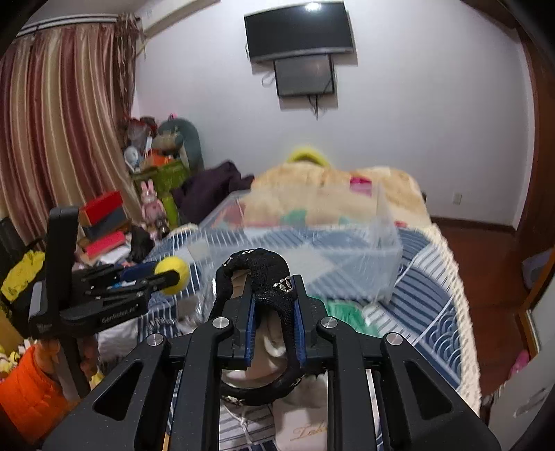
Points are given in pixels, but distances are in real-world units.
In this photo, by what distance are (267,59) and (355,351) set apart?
1.65 meters

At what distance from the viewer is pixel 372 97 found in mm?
1136

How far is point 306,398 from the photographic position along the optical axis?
0.414 ft

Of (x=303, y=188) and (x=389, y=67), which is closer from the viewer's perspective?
(x=303, y=188)

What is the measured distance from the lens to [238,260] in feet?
0.40

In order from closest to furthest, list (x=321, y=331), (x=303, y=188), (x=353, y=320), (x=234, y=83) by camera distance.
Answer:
1. (x=321, y=331)
2. (x=353, y=320)
3. (x=303, y=188)
4. (x=234, y=83)

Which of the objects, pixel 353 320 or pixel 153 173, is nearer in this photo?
pixel 353 320

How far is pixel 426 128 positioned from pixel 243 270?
65.22 inches

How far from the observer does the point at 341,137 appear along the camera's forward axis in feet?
4.50

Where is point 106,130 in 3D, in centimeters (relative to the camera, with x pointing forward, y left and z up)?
(129.1, 142.4, 86.2)

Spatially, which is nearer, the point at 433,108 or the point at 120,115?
the point at 433,108

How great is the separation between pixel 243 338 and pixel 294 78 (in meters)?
1.54

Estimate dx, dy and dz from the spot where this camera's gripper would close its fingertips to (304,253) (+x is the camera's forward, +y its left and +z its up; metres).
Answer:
(0.078, -0.031, 0.014)

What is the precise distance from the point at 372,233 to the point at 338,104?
1.31m

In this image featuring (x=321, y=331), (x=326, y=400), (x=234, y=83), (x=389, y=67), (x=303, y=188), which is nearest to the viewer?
(x=321, y=331)

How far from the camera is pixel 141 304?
147mm

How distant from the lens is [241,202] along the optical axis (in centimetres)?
38.6

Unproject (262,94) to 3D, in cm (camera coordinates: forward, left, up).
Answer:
(136.4, 6.8, 101.2)

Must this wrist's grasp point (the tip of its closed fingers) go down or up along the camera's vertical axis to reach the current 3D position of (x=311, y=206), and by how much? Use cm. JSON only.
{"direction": "up", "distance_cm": 7.7}

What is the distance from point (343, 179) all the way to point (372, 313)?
0.63 m

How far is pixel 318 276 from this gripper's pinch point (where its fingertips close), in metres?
0.11

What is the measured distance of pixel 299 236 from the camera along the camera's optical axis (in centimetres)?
35.3

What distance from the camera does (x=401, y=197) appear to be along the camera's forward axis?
0.66m

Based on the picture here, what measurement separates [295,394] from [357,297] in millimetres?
132

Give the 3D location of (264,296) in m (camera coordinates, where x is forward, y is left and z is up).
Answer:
(0.102, 0.003, -0.032)

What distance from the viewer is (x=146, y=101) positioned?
163.4 cm

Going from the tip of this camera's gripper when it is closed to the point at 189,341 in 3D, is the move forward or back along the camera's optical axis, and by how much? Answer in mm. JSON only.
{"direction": "back", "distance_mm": 59}
